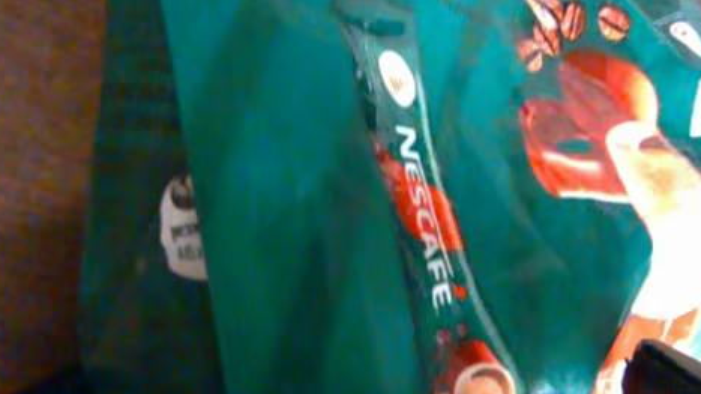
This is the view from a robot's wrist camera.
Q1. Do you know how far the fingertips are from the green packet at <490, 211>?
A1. 1.7 in.

